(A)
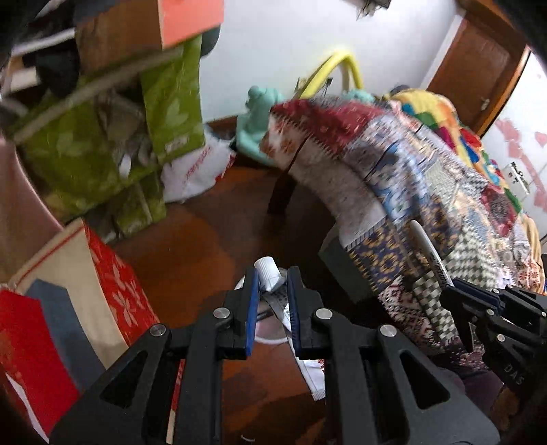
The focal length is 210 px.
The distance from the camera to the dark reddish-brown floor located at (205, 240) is 0.72 m.
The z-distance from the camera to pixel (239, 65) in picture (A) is 0.77 m.
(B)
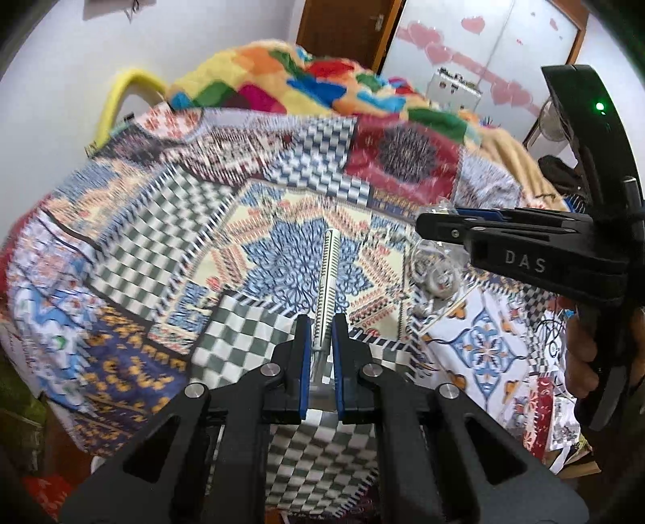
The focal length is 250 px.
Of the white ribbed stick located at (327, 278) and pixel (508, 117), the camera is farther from pixel (508, 117).
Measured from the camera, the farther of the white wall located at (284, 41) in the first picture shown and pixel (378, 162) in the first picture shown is the white wall located at (284, 41) in the first picture shown.
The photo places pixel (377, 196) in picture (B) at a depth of 0.35 m.
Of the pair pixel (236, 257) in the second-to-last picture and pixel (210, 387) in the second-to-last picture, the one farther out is pixel (236, 257) in the second-to-last picture.
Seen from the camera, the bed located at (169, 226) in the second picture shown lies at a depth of 0.26 m.
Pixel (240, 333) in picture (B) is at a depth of 0.20 m.
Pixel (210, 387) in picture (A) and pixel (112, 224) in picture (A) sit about 0.75 m from each other.
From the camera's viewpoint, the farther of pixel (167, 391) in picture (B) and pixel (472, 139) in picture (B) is pixel (472, 139) in picture (B).
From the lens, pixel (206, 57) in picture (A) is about 0.65 m away.
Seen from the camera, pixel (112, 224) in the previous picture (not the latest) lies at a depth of 0.57 m.
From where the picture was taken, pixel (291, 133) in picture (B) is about 0.42 m away.
